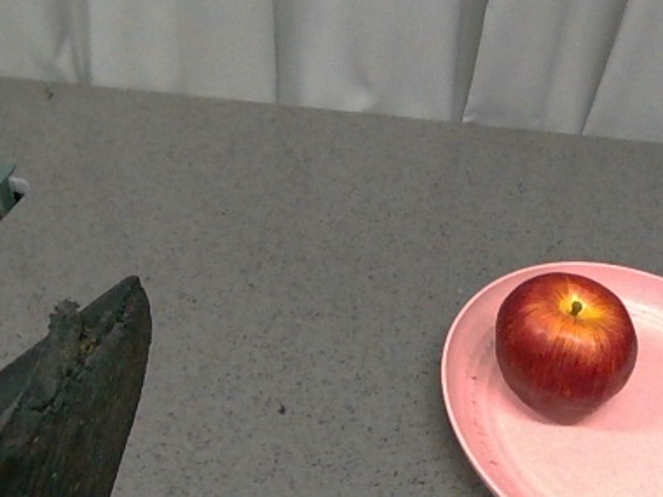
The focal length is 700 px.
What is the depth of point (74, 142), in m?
0.673
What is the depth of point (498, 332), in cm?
41.3
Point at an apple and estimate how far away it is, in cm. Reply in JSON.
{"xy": [566, 339], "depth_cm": 38.3}
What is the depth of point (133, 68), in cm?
75.5
